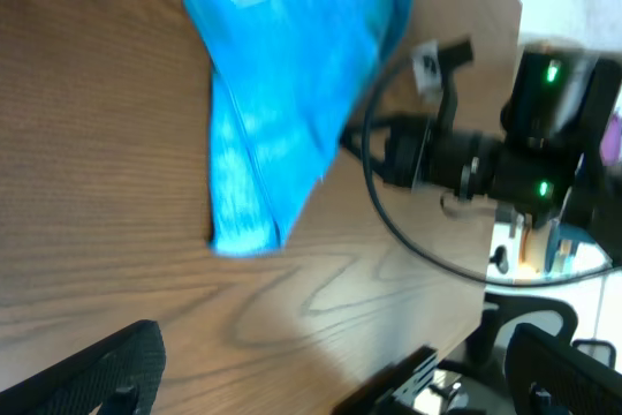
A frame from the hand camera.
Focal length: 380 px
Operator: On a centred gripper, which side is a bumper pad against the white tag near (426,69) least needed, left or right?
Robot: Left
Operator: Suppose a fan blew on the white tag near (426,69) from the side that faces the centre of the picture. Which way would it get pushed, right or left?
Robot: Right
